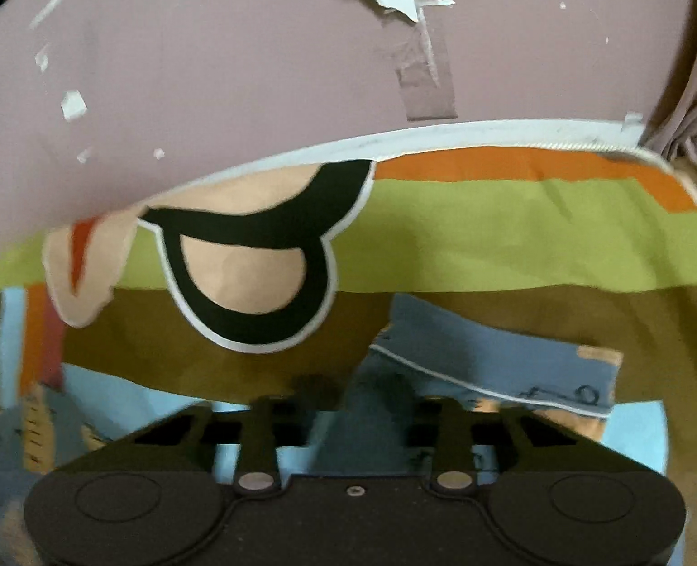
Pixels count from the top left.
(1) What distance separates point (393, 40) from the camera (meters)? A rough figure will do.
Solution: 0.20 m
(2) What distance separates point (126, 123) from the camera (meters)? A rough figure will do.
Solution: 0.21 m
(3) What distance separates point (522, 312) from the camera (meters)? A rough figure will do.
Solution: 0.16 m
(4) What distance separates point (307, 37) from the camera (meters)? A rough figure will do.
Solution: 0.19 m
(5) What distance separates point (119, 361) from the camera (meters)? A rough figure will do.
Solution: 0.18 m
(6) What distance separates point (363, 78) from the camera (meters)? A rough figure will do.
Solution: 0.23 m
